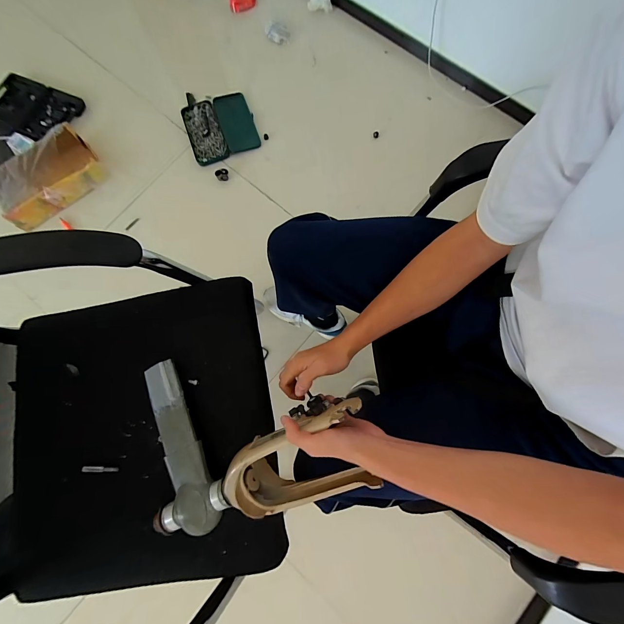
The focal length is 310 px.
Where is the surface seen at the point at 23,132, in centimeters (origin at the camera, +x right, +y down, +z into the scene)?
(-100.4, -62.3, 108.0)

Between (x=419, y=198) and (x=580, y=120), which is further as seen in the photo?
(x=419, y=198)

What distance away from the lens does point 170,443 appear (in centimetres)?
47.8

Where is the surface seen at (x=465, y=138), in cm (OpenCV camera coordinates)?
(54.8, -61.8, 110.0)

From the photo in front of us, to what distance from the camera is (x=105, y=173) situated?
1043 mm

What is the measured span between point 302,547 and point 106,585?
23.27 inches

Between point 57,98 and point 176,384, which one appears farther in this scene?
point 57,98

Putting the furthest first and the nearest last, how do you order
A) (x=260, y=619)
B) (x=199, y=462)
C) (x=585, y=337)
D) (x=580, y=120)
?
(x=260, y=619), (x=199, y=462), (x=585, y=337), (x=580, y=120)

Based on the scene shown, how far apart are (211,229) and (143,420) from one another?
0.821 m

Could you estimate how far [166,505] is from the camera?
472 mm

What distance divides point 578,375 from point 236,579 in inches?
21.51

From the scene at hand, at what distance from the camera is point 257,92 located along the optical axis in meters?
1.119

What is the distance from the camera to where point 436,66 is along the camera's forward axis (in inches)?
45.01

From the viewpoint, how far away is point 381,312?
17.40 inches

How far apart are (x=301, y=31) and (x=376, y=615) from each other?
1936 mm

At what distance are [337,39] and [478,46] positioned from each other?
49.7 cm

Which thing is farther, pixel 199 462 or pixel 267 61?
pixel 267 61

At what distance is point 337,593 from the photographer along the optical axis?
87.2 cm

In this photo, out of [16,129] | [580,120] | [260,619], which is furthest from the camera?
[16,129]

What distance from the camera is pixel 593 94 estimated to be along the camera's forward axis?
0.209 metres

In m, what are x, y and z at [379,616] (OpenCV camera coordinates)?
(0.187, 0.841, 0.853)

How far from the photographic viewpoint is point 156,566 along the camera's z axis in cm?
47.4

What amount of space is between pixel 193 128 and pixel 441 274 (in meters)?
1.097
